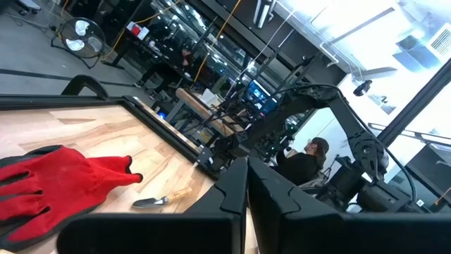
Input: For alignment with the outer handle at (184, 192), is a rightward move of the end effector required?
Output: No
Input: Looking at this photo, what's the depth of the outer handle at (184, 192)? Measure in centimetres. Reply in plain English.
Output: The distance between the lens and the outer handle at (184, 192) is 51 cm.
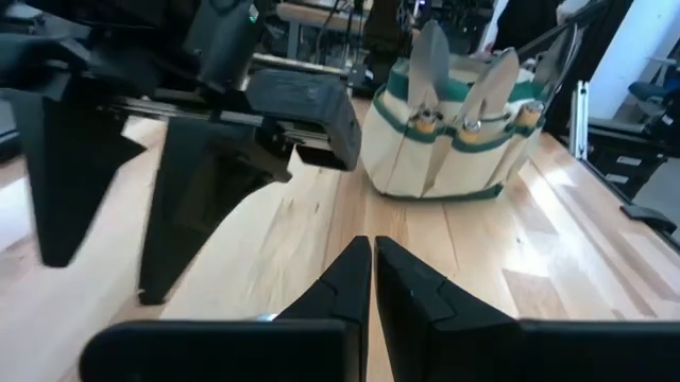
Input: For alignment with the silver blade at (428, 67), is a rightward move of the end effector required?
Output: Yes
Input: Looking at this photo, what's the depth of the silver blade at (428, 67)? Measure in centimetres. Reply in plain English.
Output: The distance between the lens and the silver blade at (428, 67) is 30 cm.
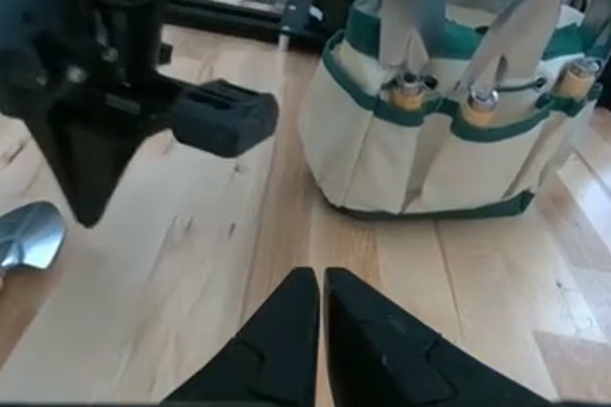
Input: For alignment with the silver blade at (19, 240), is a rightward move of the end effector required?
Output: No
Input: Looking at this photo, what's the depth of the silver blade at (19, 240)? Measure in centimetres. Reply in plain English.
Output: The distance between the lens and the silver blade at (19, 240) is 31 cm.
